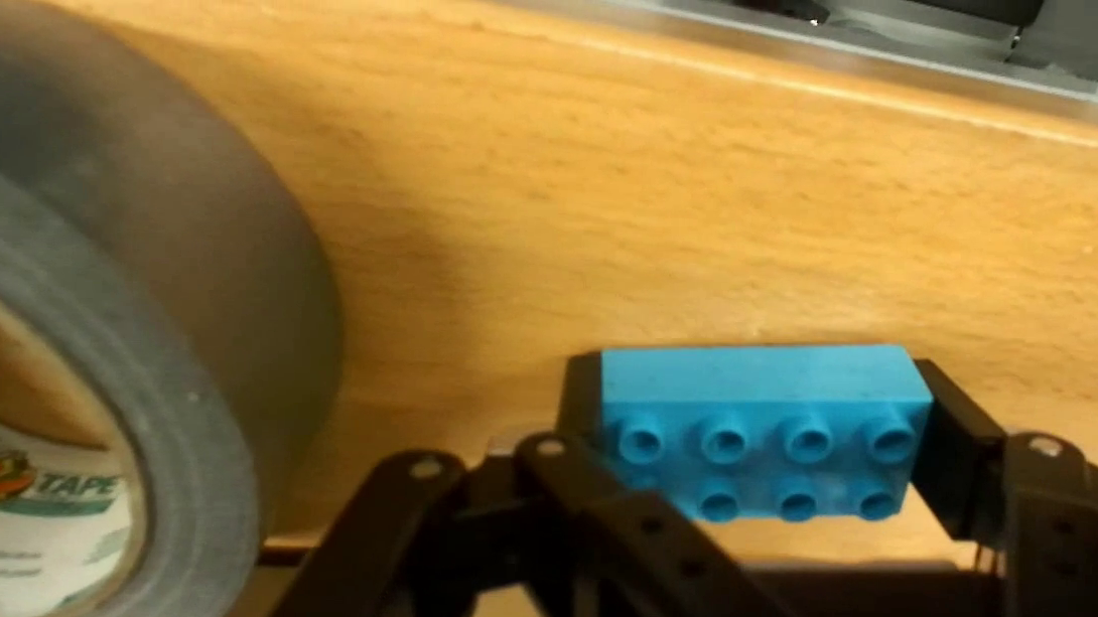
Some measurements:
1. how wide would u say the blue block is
A gripper closing on the blue block needs an opening of about 36 mm.
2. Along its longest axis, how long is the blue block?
The estimated length of the blue block is 66 mm.
